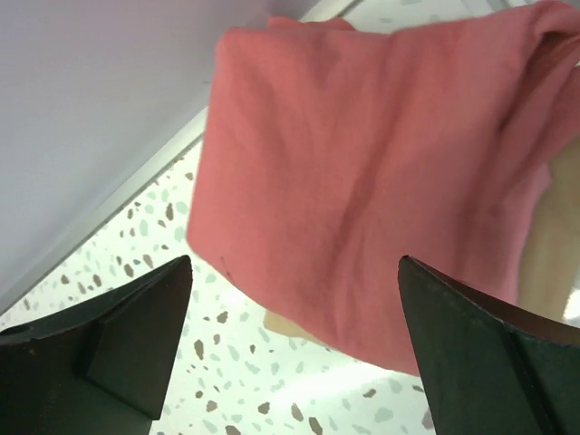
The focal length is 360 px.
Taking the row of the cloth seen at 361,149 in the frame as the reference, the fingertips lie below it.
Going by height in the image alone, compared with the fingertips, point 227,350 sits lower.
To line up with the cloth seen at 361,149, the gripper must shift right.
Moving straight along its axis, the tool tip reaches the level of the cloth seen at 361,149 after 4 inches.
